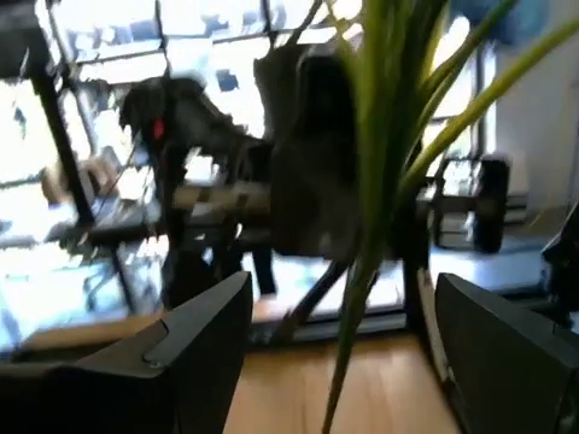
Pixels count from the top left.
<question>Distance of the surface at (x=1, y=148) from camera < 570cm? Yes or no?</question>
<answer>yes</answer>
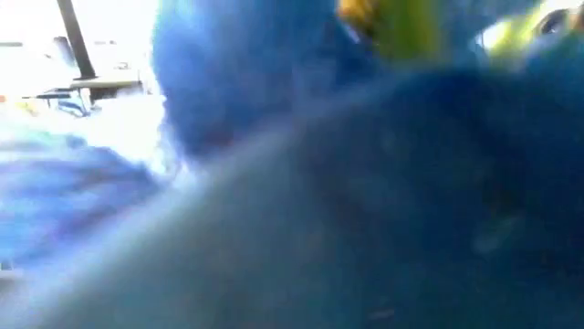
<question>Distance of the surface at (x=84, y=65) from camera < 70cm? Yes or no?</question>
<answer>no</answer>
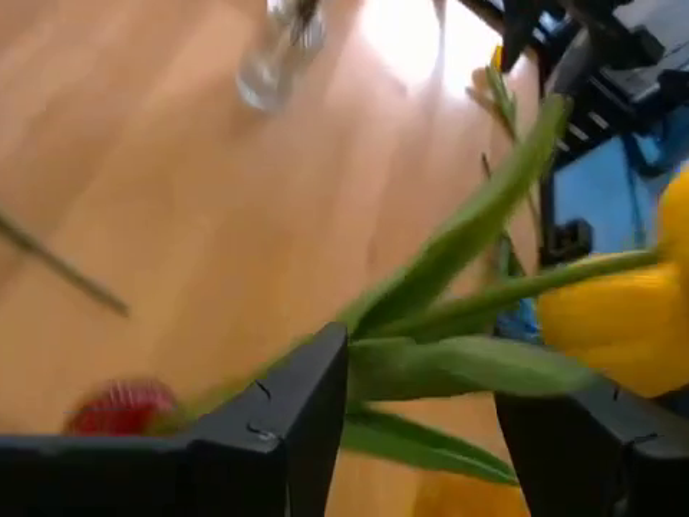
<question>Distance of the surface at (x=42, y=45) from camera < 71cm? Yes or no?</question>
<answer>yes</answer>
